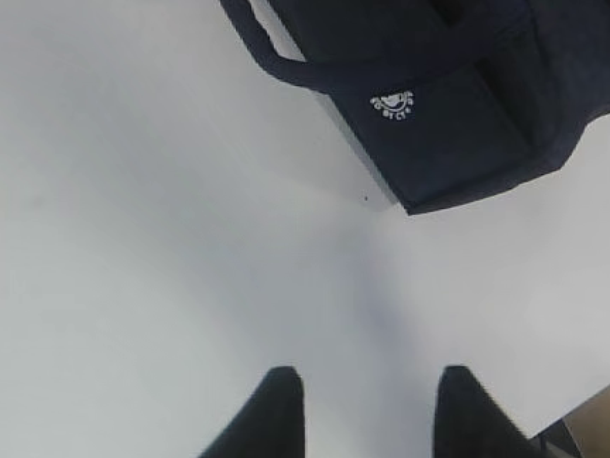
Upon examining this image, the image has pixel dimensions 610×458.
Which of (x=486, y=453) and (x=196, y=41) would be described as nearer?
(x=486, y=453)

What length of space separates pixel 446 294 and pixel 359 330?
63mm

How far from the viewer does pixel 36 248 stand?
40.3cm

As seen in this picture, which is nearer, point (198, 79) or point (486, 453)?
point (486, 453)

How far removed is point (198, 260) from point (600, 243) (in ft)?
0.896

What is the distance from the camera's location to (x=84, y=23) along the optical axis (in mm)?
414

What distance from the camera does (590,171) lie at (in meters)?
0.471

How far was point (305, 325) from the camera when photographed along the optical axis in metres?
0.429

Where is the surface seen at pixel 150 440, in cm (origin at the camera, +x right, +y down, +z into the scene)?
(-8.8, 12.2, 40.9)

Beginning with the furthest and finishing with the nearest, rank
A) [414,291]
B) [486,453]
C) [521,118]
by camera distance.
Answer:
[414,291] → [521,118] → [486,453]

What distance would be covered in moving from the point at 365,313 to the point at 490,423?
343 millimetres

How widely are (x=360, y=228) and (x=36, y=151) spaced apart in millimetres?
193

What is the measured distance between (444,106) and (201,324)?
19.1 cm

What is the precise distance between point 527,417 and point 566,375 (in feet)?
0.132

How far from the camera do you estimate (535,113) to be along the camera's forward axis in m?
0.313

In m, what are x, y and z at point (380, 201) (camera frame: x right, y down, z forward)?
(0.048, -0.018, 0.442)

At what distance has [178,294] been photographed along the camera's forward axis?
41.6cm

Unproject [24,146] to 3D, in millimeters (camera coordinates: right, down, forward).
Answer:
(-156, -46, 405)

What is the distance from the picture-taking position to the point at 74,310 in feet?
1.329

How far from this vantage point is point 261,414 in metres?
0.099

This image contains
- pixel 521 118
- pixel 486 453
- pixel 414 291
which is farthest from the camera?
pixel 414 291

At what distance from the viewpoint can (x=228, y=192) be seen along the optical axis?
425mm

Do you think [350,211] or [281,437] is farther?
[350,211]
